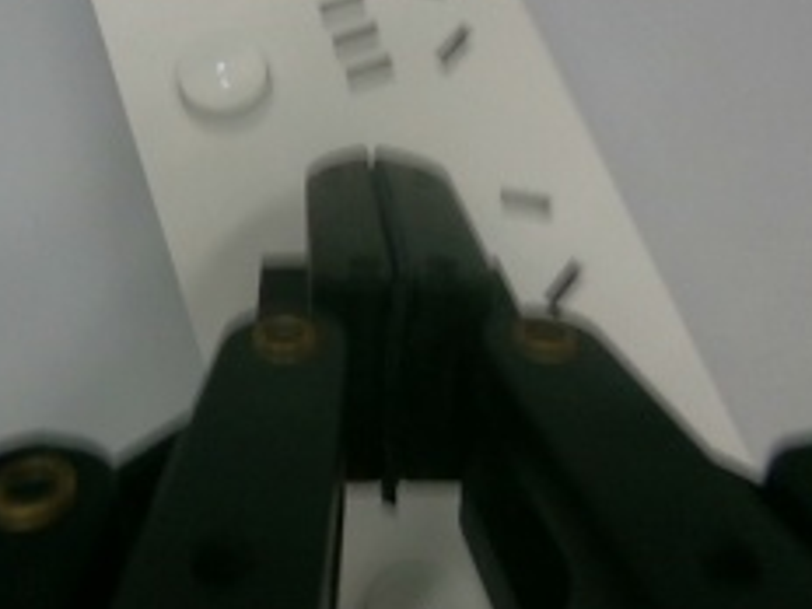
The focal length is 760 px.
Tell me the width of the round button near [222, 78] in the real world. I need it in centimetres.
1.4 cm
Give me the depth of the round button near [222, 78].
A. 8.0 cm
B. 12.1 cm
B.
